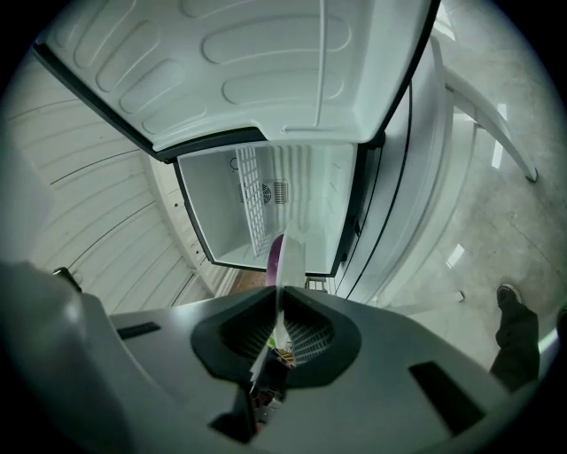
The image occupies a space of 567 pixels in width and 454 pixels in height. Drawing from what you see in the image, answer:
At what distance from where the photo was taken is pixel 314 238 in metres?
0.542

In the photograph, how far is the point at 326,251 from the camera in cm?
44.5

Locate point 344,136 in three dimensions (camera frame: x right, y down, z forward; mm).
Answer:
(72, -102, 133)

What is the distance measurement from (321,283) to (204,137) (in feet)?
10.047

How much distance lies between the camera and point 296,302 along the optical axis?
0.089 meters

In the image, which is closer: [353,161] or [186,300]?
[353,161]

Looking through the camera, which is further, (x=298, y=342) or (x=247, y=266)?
(x=247, y=266)

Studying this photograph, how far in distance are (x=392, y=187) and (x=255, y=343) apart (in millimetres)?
282

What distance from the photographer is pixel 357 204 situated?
0.921 ft

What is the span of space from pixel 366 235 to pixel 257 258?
360 mm

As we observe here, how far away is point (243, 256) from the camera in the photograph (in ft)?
1.586

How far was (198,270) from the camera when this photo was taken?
223.9 centimetres

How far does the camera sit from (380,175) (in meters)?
0.222

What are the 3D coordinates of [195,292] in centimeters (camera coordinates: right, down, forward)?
(-177.4, 138.9, 226.3)

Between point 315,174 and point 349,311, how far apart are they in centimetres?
46.0

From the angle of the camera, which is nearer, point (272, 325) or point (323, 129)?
point (272, 325)

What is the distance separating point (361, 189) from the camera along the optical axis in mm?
260
